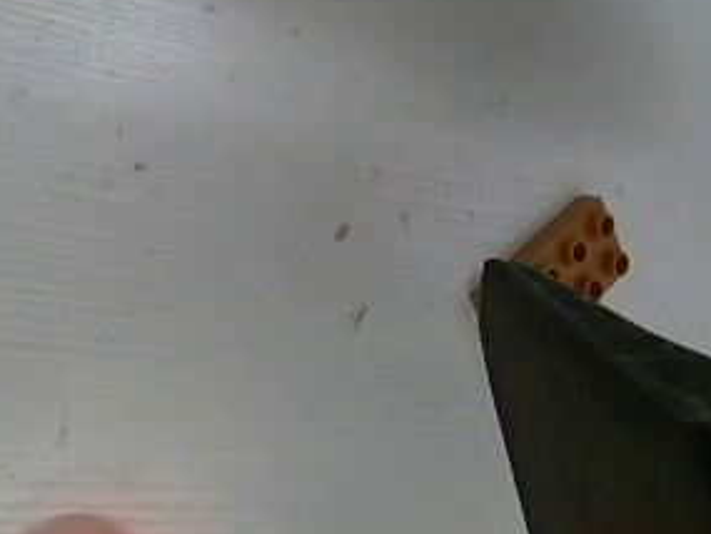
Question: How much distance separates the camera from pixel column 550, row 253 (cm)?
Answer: Somewhere near 34.4 cm.

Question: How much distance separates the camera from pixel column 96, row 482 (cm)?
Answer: Somewhere near 25.7 cm.

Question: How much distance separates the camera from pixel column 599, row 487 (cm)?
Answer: Somewhere near 11.0 cm.

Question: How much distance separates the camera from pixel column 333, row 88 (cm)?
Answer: Somewhere near 29.1 cm.

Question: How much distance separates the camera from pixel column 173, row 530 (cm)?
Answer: Somewhere near 27.3 cm.

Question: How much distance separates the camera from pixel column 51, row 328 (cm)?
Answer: Somewhere near 24.4 cm.

